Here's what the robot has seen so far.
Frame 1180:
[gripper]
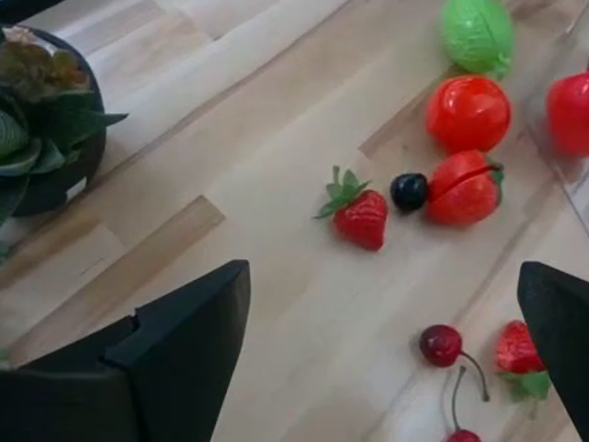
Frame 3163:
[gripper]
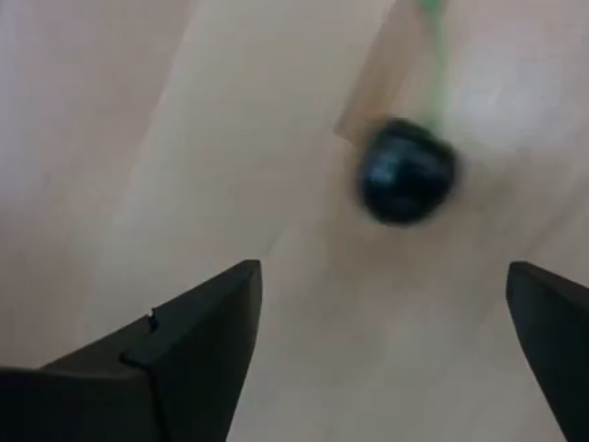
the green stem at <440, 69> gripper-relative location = right by 1 cm; up by 5 cm; forward by 2 cm
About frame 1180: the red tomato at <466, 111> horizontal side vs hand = right
